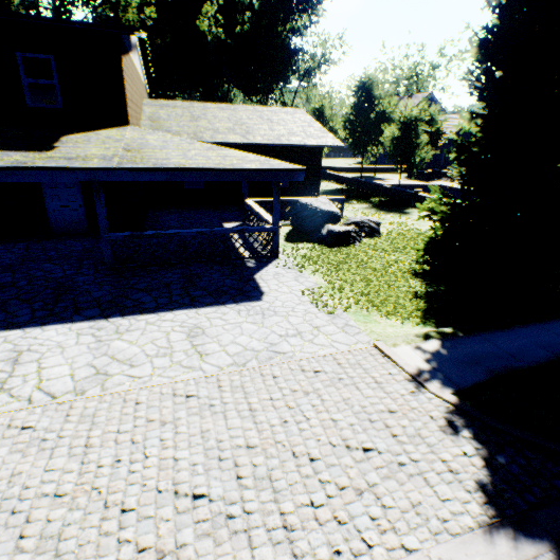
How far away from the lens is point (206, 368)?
19.7 feet

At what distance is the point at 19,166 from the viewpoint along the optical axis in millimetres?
7881

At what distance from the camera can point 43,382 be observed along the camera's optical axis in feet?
18.5

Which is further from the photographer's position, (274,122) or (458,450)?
(274,122)

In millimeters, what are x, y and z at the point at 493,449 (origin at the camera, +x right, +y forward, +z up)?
(2819, 4474, -2219)

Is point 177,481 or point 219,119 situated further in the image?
point 219,119

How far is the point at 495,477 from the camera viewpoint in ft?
13.5

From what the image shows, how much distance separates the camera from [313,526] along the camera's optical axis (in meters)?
3.62

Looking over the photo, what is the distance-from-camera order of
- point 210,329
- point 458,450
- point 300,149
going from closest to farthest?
point 458,450 < point 210,329 < point 300,149

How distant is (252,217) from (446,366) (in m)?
10.2

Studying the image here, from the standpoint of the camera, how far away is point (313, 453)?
173 inches

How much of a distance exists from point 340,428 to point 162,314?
471 cm

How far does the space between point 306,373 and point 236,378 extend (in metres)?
1.19

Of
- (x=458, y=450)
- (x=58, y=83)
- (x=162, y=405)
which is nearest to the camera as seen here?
(x=458, y=450)

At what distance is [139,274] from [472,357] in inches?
335

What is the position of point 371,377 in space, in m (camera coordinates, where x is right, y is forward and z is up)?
(1.55, 5.78, -1.64)

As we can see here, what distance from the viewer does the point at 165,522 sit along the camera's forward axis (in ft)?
11.9

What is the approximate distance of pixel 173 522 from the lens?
363 cm

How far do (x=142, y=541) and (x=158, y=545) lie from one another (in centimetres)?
17

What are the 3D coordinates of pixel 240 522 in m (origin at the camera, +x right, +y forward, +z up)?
(-0.40, 3.64, -2.50)

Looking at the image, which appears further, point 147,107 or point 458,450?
point 147,107

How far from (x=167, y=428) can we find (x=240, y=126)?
1795 centimetres

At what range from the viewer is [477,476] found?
13.5 feet
